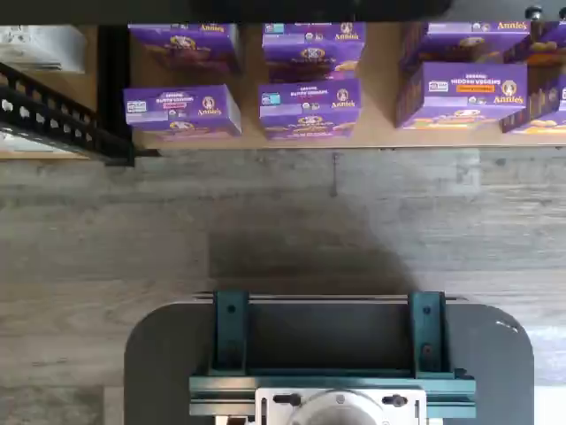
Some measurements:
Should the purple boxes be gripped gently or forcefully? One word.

Gently

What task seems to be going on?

Picking or stocking shelf items

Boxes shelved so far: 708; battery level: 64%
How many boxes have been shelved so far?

708 boxes

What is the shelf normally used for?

It is used for storing or displaying goods.

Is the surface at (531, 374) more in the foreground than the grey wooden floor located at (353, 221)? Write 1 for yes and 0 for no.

1

